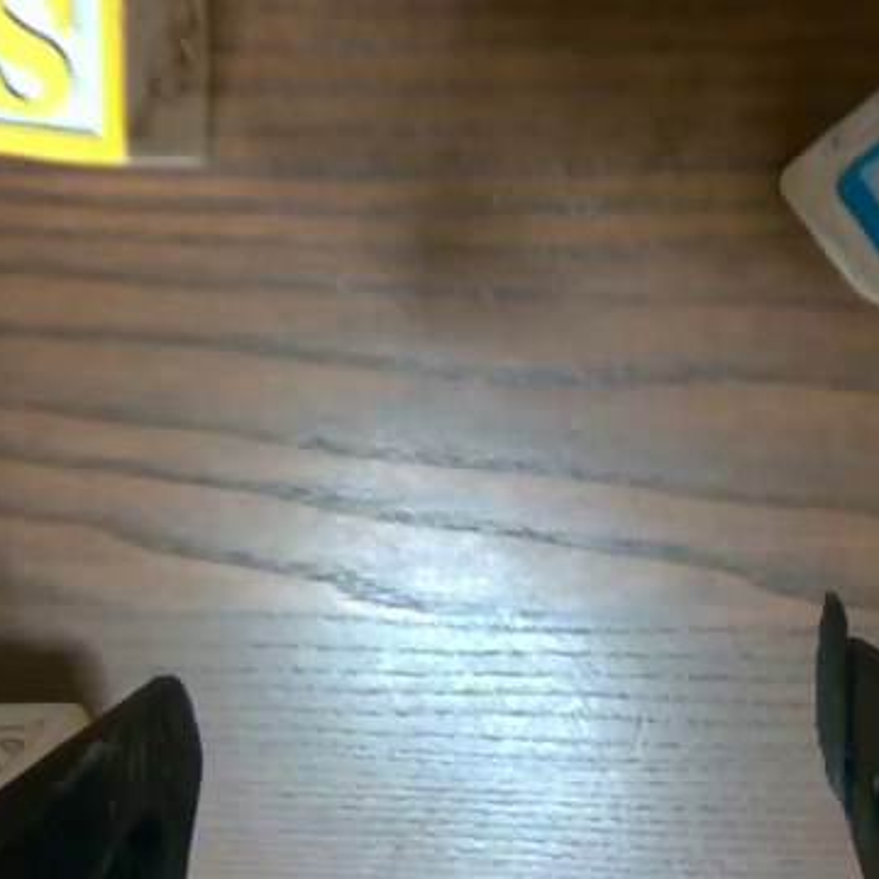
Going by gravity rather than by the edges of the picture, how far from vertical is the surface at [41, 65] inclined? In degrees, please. 89
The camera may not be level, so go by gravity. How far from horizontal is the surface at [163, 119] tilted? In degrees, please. 90
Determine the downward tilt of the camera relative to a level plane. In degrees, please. 69
